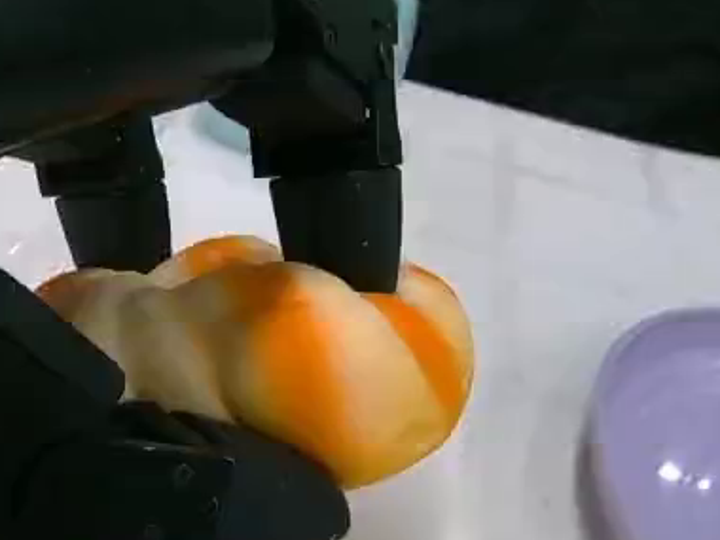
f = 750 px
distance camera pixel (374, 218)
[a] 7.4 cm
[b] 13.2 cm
b

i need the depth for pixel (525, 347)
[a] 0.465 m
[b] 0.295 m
b

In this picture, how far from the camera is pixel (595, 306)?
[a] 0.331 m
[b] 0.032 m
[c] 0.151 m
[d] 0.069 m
a

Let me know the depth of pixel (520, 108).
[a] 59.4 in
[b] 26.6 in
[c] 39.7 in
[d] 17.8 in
b

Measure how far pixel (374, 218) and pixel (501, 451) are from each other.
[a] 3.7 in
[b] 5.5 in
b

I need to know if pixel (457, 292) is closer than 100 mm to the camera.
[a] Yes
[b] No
b

